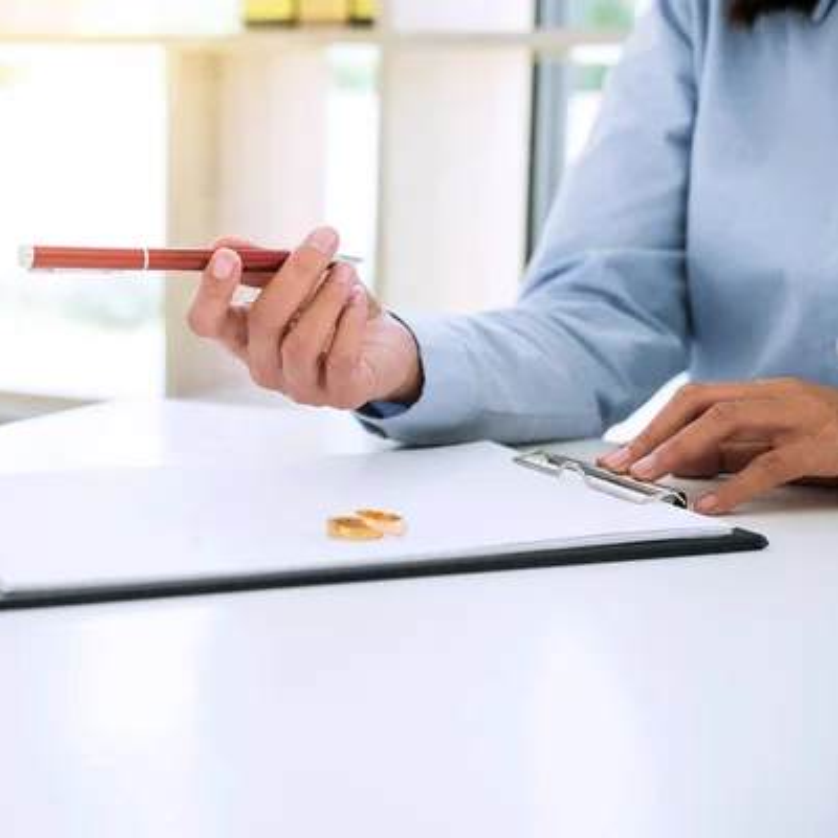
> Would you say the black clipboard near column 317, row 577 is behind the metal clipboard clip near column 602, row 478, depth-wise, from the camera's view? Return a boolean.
False
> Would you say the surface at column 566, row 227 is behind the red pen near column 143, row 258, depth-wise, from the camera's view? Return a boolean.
True
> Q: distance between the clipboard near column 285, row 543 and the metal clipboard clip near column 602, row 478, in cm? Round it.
It comes to 17cm.
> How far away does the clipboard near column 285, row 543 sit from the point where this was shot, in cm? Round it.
Maybe 90cm.
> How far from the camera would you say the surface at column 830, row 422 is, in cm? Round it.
About 103cm from the camera.
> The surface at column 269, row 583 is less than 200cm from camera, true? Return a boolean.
True
